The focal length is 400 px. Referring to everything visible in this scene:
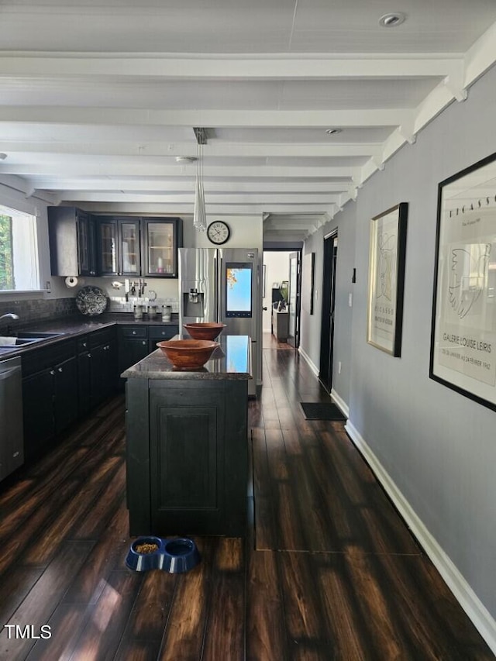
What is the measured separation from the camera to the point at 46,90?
2207 millimetres

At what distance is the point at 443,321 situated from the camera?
200 centimetres

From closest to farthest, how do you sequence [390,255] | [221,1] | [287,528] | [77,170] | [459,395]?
1. [221,1]
2. [459,395]
3. [287,528]
4. [390,255]
5. [77,170]

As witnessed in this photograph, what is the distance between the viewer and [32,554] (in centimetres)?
208

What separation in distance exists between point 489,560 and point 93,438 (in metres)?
3.08

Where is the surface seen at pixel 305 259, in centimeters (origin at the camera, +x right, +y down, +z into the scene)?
(111, -136, 776)

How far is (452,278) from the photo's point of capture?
191cm

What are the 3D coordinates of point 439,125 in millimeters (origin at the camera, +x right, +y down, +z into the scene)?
(1011, -1079, 2123)

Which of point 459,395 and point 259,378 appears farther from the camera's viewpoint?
point 259,378

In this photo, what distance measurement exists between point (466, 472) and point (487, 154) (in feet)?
4.48

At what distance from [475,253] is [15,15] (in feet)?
6.90

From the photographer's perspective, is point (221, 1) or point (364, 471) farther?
point (364, 471)

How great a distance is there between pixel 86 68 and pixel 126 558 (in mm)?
2390

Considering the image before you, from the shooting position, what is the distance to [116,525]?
234 centimetres

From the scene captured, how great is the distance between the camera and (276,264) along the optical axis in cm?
1160

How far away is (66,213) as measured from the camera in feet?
15.7

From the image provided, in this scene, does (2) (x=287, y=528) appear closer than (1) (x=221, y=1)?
No

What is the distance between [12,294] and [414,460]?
3940 millimetres

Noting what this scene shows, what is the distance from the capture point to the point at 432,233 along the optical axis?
2188 millimetres

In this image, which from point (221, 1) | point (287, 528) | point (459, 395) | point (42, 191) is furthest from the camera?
point (42, 191)

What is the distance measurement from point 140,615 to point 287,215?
520 centimetres

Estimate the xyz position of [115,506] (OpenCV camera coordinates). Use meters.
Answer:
(-0.83, 1.11, 2.54)

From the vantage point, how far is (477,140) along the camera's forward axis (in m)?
1.74
